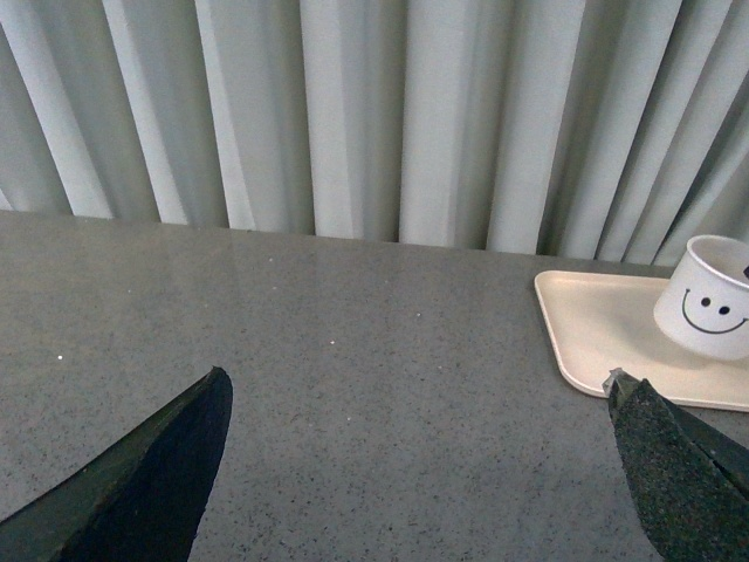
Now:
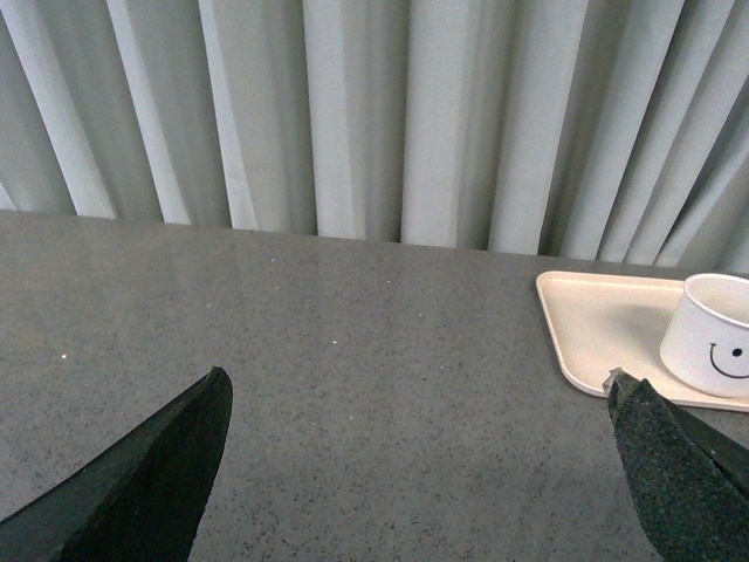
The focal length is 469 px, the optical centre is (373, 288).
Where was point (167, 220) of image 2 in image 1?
[164, 220]
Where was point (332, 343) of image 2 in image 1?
[330, 344]
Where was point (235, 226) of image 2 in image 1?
[233, 226]
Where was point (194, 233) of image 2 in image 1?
[192, 233]
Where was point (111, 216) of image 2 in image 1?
[108, 216]
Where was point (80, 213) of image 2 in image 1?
[76, 213]
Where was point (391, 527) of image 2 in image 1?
[389, 529]
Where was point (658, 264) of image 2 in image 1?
[656, 263]
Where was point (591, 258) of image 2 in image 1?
[590, 257]
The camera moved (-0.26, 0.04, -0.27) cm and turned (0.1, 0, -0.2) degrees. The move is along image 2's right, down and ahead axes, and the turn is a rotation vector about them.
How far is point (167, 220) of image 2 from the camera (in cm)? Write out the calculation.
In image 1: (164, 220)
Lens distortion: small
With the camera's turn undone = (164, 220) rotated by (-0.1, 0, 0.2) degrees = (164, 220)
Shift in x = 164 - 167 = -3 px, too small to triangulate
Depth by eye: about 74.2 cm
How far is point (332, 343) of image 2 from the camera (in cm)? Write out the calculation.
In image 1: (330, 344)
Lens distortion: small
With the camera's turn undone = (330, 344) rotated by (-0.1, 0, 0.2) degrees = (330, 345)
Shift in x = 330 - 332 = -2 px, too small to triangulate
Depth by eye: about 49.1 cm
